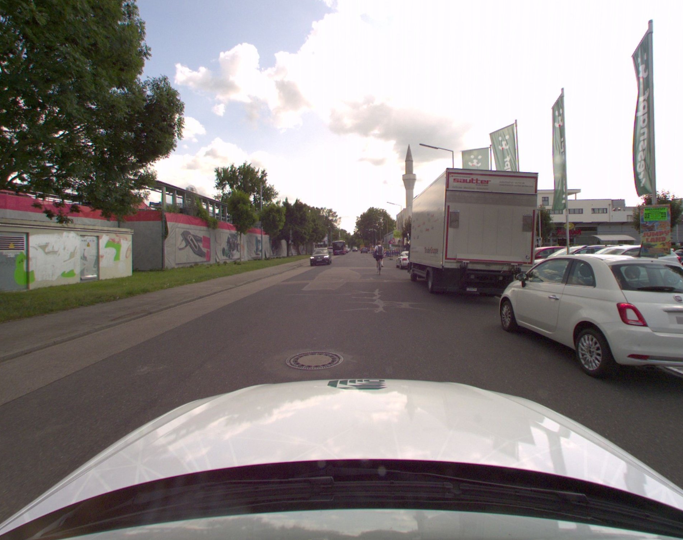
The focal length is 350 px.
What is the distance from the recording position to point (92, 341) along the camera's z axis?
267 inches

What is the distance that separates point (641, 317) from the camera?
3.87 metres

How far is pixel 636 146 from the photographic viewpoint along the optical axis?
900 centimetres

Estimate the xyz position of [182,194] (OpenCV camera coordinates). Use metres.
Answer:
(-12.68, -5.99, 28.15)

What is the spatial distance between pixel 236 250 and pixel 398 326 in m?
33.7

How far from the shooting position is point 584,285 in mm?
4565

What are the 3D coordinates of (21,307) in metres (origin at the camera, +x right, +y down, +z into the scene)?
(-8.35, 0.94, 9.48)

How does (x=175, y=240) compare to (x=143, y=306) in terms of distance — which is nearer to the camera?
(x=143, y=306)

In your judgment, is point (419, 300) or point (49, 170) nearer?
point (419, 300)

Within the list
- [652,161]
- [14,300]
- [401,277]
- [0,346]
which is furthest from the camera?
[401,277]

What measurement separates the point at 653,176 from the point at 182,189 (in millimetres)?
28578

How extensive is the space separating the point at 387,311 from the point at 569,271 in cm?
409

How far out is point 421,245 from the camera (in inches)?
506

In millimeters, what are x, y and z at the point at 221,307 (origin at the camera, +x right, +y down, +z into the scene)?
(-3204, 981, 9611)

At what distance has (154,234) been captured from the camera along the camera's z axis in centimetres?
2400

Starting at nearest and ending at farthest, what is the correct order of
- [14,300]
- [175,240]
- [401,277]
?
[14,300]
[401,277]
[175,240]

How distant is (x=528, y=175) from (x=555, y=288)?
5.53 metres

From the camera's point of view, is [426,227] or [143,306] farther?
[426,227]

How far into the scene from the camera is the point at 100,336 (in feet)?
23.8

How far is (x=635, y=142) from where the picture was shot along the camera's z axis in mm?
9053

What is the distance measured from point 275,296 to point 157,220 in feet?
55.1

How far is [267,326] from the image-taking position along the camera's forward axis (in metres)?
6.98

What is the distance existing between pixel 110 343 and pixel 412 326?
18.1ft
